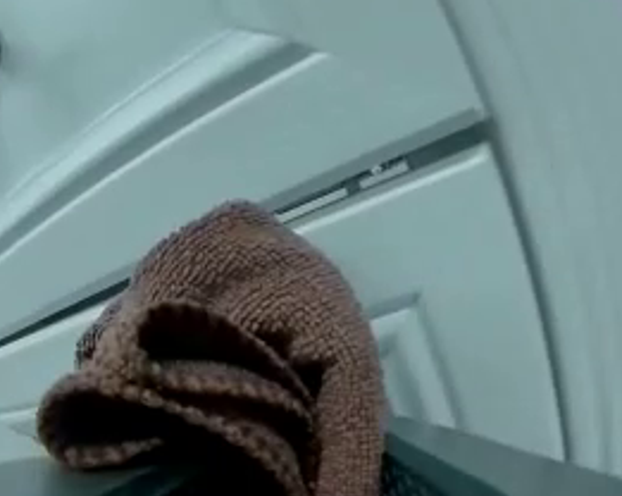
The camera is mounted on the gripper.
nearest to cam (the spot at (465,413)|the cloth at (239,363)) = cloth at (239,363)
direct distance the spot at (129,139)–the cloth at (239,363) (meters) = 0.073
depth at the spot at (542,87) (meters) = 0.075
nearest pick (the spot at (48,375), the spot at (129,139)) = spot at (129,139)
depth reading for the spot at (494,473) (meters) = 0.063
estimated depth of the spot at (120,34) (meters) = 0.096
